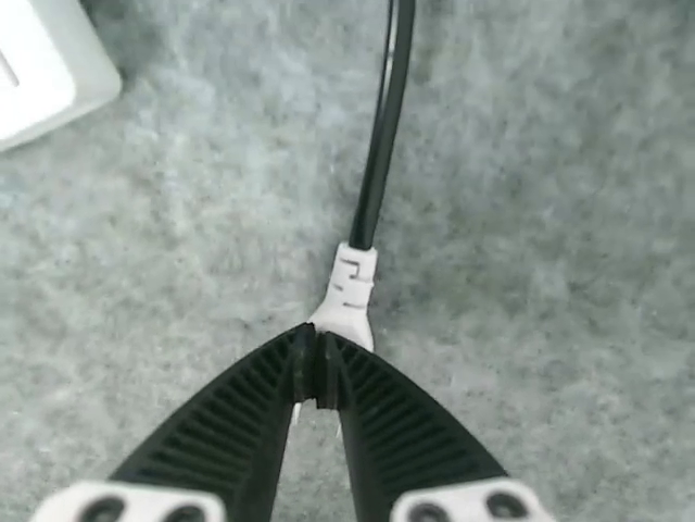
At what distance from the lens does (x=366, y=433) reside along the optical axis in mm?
94

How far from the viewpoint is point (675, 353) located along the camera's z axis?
0.128 meters

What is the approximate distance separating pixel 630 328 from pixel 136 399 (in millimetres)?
135

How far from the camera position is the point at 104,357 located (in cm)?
13.3

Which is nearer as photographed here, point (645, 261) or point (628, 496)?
point (645, 261)

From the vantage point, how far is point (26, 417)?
0.144 m

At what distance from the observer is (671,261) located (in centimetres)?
11.7

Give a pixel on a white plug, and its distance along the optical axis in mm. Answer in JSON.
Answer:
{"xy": [350, 287], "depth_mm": 118}

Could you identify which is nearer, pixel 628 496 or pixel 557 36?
pixel 557 36

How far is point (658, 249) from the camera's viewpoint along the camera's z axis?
0.116m

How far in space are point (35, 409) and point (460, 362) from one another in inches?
4.84

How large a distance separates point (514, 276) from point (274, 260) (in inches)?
2.31

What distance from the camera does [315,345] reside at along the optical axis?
0.120 m

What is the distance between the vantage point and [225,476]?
0.081 meters

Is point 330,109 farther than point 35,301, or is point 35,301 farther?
point 35,301

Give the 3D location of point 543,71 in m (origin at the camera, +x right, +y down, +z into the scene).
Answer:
(0.037, -0.038, 0.099)

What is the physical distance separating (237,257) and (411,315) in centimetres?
4.6

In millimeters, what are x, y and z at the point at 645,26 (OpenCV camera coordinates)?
(56, -46, 95)
